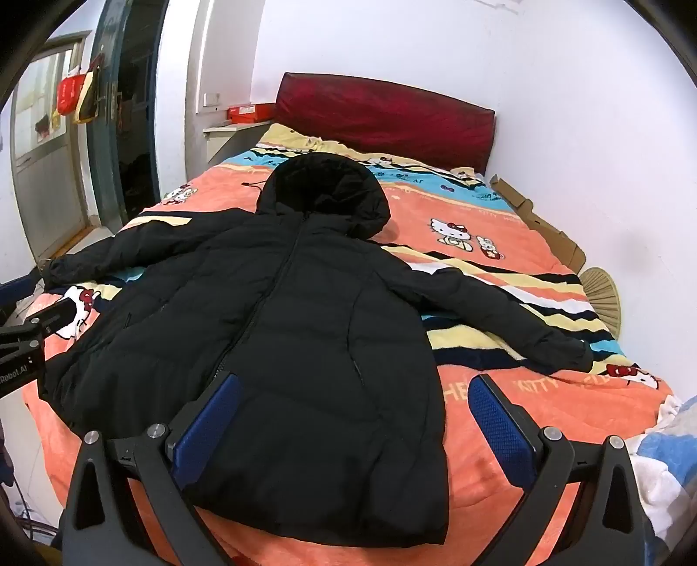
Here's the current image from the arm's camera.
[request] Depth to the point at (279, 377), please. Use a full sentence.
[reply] The point at (279, 377) is at a depth of 0.262 m.
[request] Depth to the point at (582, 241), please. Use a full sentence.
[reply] The point at (582, 241) is at a depth of 0.692 m.
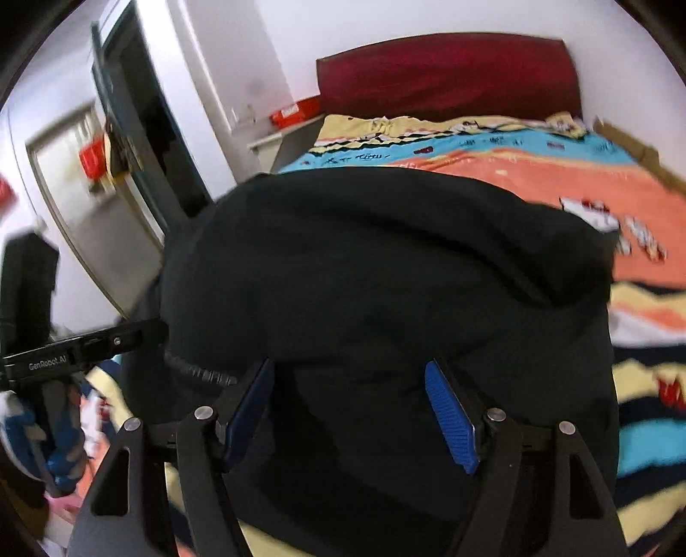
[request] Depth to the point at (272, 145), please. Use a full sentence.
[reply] The point at (272, 145) is at a depth of 1.203 m.
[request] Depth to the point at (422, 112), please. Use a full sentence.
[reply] The point at (422, 112) is at a depth of 1.099 m.
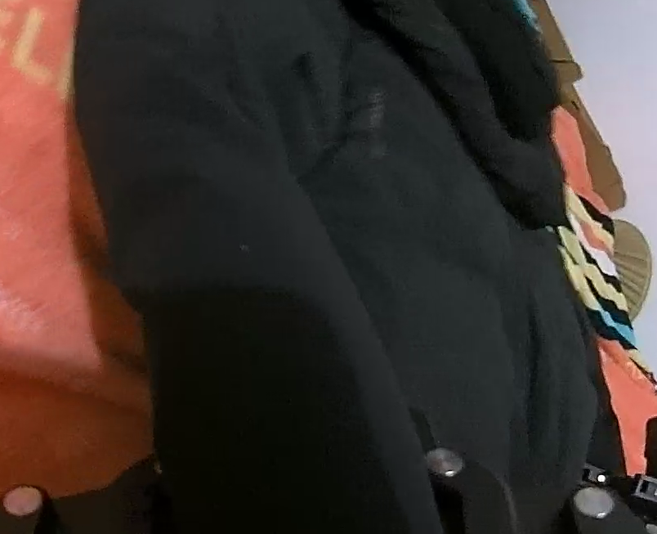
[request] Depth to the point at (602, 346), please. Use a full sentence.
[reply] The point at (602, 346) is at a depth of 0.689 m.
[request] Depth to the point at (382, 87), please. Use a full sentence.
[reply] The point at (382, 87) is at a depth of 0.235 m.
